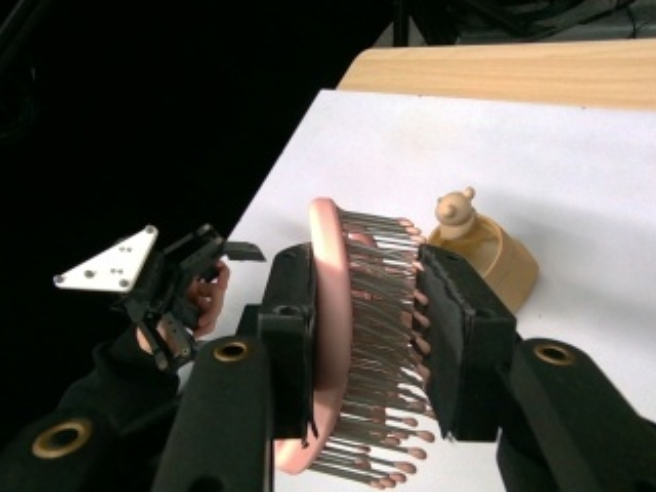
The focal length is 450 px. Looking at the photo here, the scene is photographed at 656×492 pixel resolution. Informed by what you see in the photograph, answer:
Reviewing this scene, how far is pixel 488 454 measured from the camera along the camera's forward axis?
34.2 centimetres

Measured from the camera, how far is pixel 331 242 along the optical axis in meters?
0.102

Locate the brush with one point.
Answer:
(353, 339)

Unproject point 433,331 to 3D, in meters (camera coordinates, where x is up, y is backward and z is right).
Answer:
(-0.018, -0.093, 0.022)

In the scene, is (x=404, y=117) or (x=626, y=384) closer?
(x=626, y=384)

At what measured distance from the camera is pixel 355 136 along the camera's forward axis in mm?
605

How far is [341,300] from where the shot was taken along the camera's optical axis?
0.093m

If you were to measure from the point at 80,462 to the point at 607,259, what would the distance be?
390 mm

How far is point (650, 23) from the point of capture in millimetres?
1147

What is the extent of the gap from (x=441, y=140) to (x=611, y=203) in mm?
195

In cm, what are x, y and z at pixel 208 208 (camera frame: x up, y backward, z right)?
(10.9, -126.8, -34.3)

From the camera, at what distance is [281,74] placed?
129.5 cm

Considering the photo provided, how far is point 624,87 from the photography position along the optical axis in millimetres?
429

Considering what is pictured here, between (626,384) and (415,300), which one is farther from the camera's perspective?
(626,384)

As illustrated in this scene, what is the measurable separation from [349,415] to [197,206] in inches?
47.67

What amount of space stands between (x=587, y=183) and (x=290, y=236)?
34.7cm

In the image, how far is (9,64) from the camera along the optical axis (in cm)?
89.5

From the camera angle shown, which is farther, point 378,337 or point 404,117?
point 404,117
